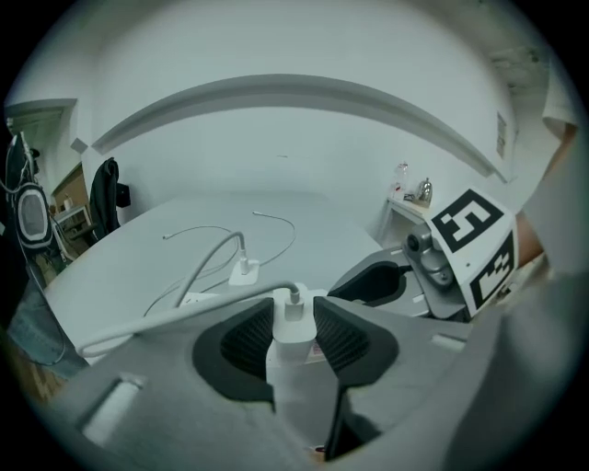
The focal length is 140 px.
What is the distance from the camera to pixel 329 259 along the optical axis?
0.306 meters

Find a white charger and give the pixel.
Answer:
[295,354]

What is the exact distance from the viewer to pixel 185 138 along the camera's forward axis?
32.08 inches

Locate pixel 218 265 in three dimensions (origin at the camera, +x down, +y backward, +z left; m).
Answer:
(0.067, -0.267, 0.157)

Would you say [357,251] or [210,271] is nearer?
[210,271]

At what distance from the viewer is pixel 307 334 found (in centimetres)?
9.0

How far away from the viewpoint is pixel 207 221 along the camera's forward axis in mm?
455

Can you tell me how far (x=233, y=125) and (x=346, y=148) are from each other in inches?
32.70

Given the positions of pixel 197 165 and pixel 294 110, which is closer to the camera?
pixel 294 110

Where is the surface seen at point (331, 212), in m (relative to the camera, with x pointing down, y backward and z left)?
(-0.096, -0.603, -0.170)

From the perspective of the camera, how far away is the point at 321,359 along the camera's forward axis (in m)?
0.124

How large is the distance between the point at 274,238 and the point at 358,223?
3.199 feet

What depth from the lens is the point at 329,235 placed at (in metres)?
0.404

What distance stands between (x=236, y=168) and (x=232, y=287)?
3.438ft

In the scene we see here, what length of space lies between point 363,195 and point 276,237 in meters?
0.936

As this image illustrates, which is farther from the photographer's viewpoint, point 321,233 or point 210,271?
point 321,233

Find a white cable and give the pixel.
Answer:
(183,316)

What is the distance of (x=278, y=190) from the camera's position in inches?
37.63

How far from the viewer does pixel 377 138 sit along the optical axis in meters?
0.818
